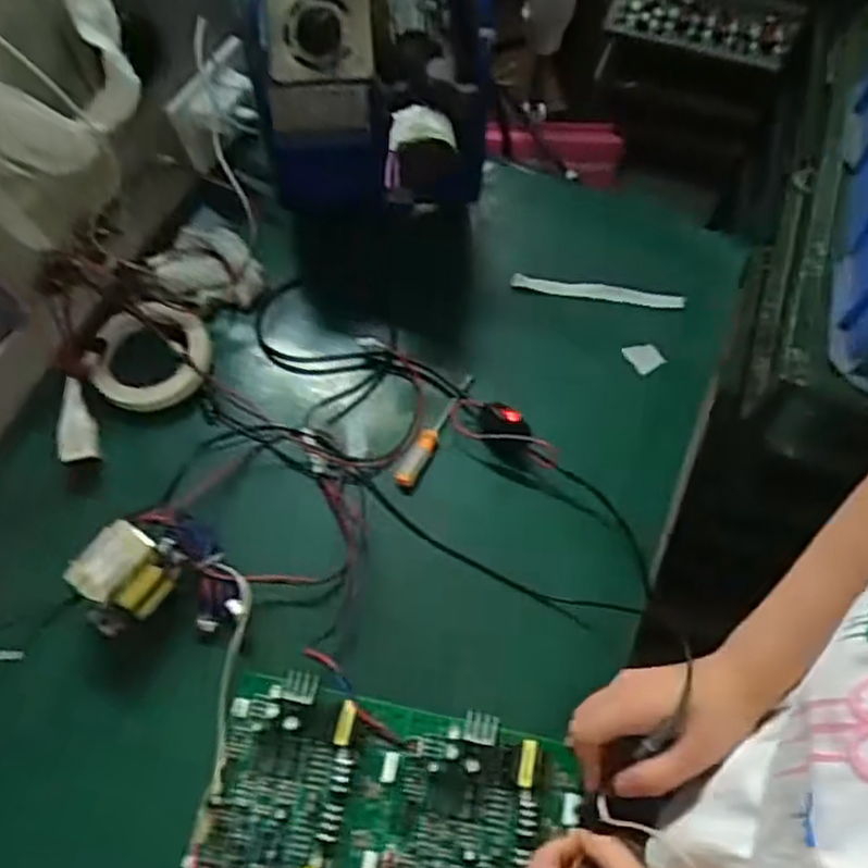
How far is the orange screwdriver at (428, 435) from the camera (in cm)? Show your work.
Edge pixels: (468, 375), (399, 489)
Real size across the view ~ 11.5 cm
Size in the image = sqrt((468 - 399)**2 + (489 - 375)**2) = 133 px
Focal length ~ 770 px
Depth = focal length * real size / size in the image = 770 * 11.5 / 133 = 66.6 cm
